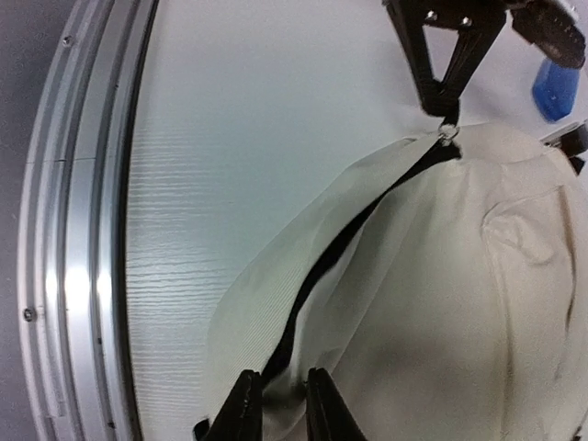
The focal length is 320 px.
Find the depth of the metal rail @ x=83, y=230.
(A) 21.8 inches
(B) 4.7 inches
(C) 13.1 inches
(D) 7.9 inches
D

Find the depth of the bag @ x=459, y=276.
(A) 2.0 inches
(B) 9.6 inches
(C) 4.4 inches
B

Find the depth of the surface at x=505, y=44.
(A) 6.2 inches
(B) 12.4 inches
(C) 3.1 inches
B

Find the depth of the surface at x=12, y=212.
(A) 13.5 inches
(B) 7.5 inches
B

